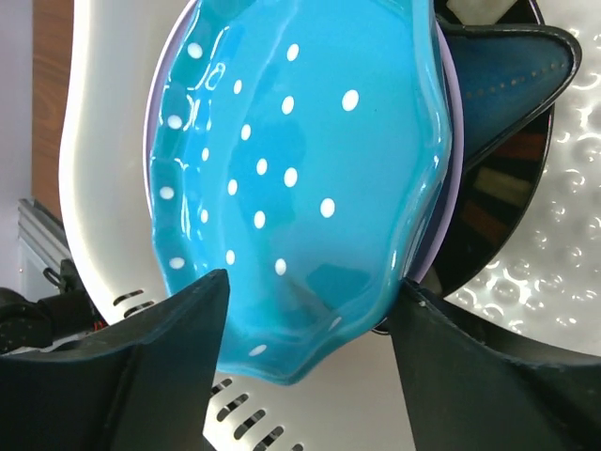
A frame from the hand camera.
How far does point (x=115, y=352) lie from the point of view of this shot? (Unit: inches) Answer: Maybe 2.5 inches.
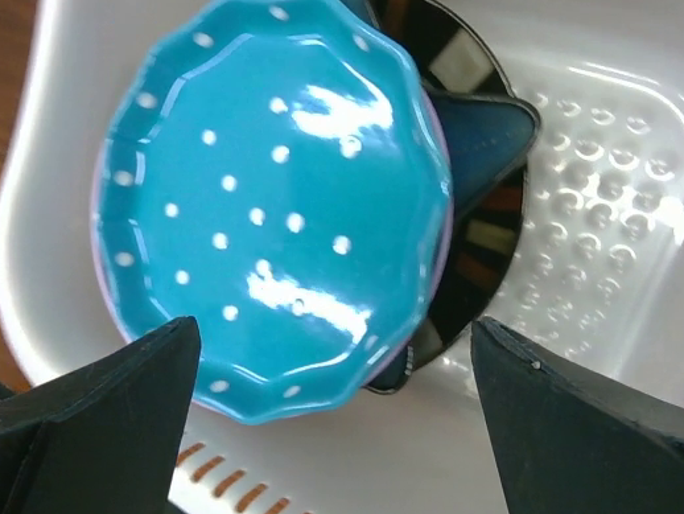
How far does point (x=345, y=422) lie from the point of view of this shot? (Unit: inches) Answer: Maybe 10.9 inches.
